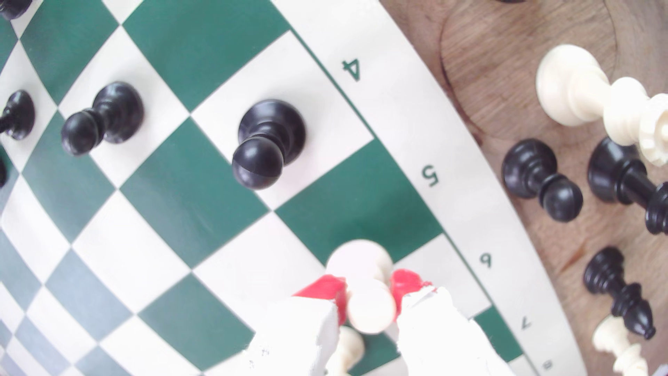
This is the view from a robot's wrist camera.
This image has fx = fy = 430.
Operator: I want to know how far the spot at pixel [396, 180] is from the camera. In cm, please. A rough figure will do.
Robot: 12 cm
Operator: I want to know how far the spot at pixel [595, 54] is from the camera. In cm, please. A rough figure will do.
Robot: 11 cm
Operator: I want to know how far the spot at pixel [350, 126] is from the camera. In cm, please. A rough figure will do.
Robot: 11 cm
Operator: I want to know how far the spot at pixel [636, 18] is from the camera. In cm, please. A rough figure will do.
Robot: 10 cm
